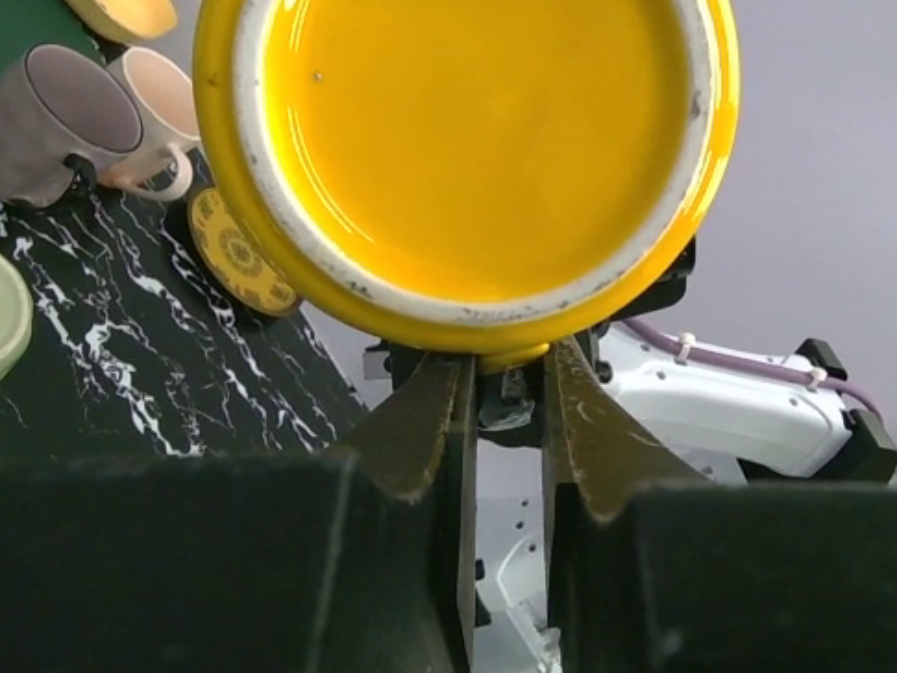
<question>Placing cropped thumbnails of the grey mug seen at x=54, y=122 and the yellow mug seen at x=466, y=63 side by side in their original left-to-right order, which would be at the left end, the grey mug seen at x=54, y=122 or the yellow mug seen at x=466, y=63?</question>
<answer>the grey mug</answer>
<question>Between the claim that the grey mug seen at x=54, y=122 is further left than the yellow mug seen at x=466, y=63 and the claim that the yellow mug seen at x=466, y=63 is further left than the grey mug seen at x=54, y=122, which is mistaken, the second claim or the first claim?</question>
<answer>the second claim</answer>
